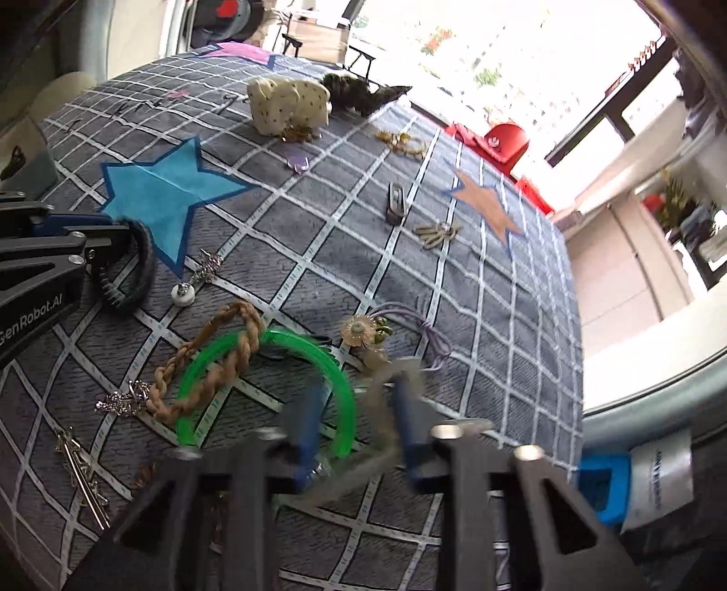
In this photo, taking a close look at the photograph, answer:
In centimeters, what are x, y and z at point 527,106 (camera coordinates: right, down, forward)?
(115.1, -136.6, 121.9)

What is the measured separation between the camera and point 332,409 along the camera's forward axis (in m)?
0.130

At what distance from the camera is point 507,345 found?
0.665ft

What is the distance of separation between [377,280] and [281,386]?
89mm

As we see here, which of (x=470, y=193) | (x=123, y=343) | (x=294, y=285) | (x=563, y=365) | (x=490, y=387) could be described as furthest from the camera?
(x=470, y=193)

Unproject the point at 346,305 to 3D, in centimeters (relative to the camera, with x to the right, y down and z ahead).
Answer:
(-0.5, -0.3, 15.8)

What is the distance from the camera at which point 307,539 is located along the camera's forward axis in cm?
9.6

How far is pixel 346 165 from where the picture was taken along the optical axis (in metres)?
0.219

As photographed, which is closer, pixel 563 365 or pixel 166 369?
pixel 166 369

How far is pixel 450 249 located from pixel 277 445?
0.203 metres

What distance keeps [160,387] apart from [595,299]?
5.844 ft

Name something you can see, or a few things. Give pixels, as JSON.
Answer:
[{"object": "braided tan band", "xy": [218, 359]}, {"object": "bright green plastic hoop", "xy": [332, 368]}, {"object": "fuzzy tan strand", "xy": [386, 437]}]

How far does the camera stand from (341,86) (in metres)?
0.233

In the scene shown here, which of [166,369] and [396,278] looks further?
[396,278]

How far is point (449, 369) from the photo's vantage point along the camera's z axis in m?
0.167

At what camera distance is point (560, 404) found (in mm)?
206

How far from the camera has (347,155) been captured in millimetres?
227

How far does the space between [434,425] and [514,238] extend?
29.9 cm
